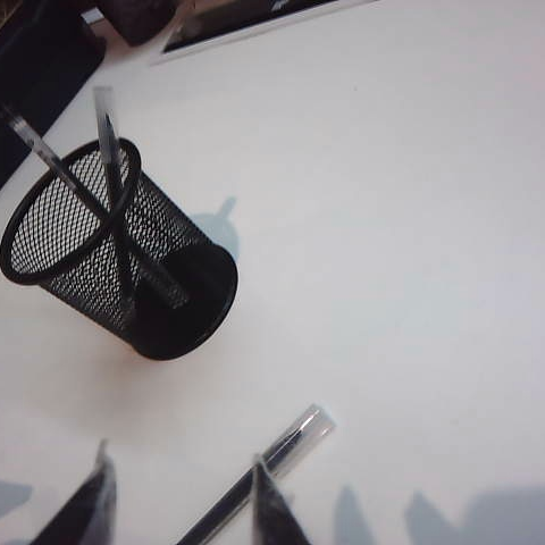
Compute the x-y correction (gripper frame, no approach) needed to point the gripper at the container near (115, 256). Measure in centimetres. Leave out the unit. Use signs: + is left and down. 4.8, 3.9
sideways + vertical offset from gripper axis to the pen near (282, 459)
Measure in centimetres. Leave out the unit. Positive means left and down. -3.0, 10.8
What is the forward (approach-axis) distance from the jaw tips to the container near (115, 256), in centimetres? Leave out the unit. 14.6
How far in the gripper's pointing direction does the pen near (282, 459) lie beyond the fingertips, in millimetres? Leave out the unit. 89
